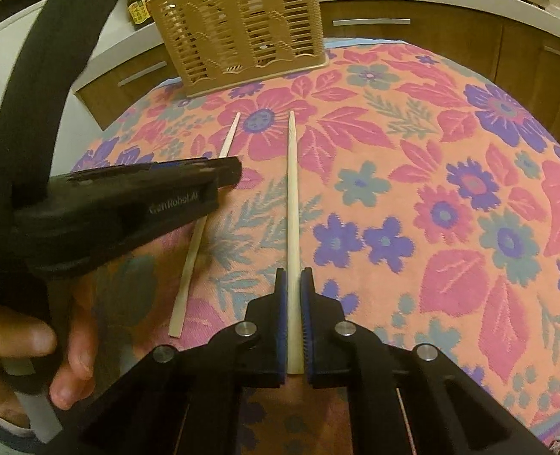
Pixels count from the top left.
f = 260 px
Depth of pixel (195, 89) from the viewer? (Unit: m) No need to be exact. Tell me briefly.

Around 0.29 m.

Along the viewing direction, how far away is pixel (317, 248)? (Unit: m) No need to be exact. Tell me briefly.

Approximately 0.14 m.

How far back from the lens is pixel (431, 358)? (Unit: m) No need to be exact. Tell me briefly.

Looks like 0.06 m.

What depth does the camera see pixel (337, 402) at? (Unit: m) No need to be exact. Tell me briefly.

Roughly 0.10 m from the viewpoint.

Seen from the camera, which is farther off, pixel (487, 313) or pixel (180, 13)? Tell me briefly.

Pixel (180, 13) sits farther back.

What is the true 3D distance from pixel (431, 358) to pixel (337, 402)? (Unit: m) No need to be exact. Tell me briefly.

Somewhere around 0.06 m.

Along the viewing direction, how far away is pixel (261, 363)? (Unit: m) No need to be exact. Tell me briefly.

It's 0.07 m away.

